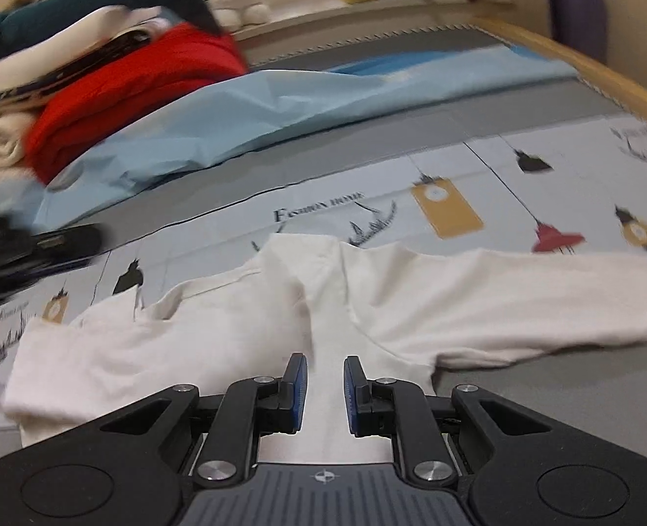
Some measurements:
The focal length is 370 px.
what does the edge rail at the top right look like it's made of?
Light-coloured wood
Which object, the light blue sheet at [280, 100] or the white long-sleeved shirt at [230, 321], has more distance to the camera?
the light blue sheet
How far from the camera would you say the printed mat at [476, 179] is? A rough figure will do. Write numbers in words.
forty-six centimetres
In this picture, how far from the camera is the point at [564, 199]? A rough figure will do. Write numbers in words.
forty centimetres
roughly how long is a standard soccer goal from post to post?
It's about 7.32 metres, or 24 feet, between the posts.
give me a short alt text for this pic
Robot gripper facing laundry on a bed
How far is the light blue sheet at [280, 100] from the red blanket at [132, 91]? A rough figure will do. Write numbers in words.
thirty-one centimetres
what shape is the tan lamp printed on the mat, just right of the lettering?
It's roughly a rectangle with a round circle in it.
